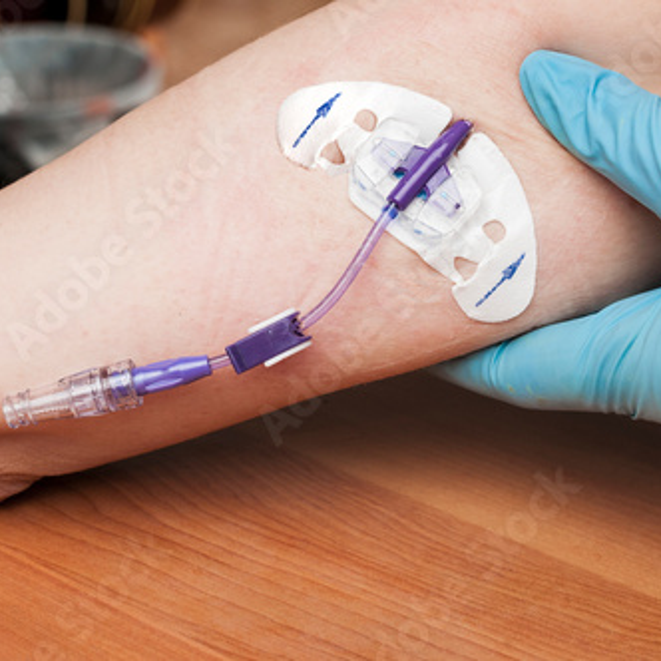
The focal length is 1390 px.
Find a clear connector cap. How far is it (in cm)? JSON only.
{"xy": [76, 397], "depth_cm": 30.2}
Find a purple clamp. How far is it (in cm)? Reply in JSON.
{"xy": [269, 343], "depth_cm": 30.3}
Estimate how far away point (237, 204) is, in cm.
31.0
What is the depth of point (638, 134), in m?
0.303
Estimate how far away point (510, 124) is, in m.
0.312
